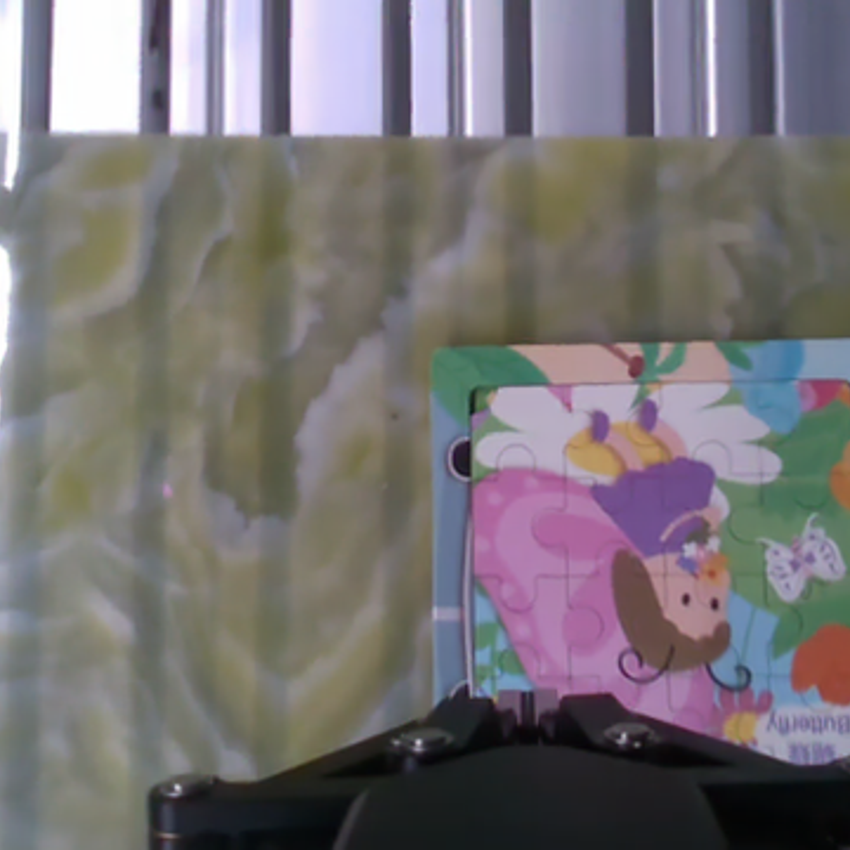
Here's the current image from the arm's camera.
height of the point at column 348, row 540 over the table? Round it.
0 inches
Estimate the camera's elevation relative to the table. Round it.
13 inches
